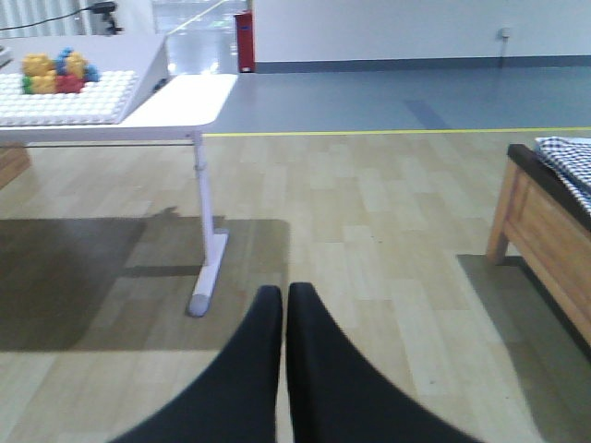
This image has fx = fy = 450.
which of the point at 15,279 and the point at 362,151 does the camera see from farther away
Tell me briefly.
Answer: Farther: the point at 362,151
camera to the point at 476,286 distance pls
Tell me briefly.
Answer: About 1.57 m.
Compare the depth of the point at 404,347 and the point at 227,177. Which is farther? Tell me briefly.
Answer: The point at 227,177 is deeper.
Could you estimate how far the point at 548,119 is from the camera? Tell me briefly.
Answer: Roughly 3.19 m from the viewpoint.
